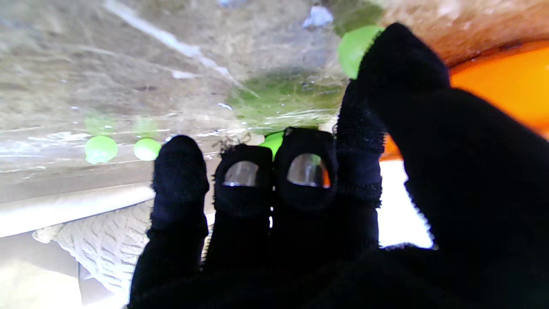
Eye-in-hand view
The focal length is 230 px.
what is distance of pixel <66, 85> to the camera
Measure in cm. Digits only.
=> 9.5
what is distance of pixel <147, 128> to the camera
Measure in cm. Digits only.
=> 17.3
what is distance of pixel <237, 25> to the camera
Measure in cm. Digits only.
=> 7.2
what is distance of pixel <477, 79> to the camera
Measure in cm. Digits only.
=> 12.1
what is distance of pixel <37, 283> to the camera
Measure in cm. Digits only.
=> 35.9
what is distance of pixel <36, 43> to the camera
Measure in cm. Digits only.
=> 6.9
